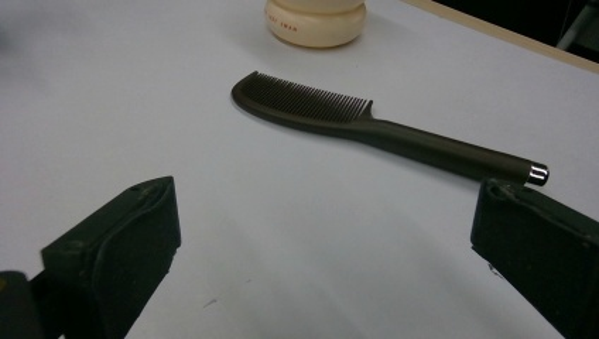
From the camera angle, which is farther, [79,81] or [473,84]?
[473,84]

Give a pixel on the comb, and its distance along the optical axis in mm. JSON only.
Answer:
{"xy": [368, 127], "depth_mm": 202}

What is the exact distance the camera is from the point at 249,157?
199mm

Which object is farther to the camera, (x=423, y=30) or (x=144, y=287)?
(x=423, y=30)

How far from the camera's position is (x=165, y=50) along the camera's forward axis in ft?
0.932

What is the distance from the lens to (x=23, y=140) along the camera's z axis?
19.8 centimetres

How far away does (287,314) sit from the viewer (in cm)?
13.7

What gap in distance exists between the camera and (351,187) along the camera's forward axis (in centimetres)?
18.7

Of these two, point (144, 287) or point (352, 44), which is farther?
point (352, 44)

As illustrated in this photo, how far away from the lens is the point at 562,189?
0.195 m

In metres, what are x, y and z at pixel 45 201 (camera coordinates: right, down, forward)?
(-0.140, 0.017, 0.169)

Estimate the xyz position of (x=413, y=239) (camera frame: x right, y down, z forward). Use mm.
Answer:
(62, 38, 166)

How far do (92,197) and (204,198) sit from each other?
0.205 ft

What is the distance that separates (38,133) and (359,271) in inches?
8.79

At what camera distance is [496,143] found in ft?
0.722

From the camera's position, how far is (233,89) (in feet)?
0.781

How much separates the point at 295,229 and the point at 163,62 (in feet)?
0.662

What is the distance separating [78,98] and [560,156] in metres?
0.356
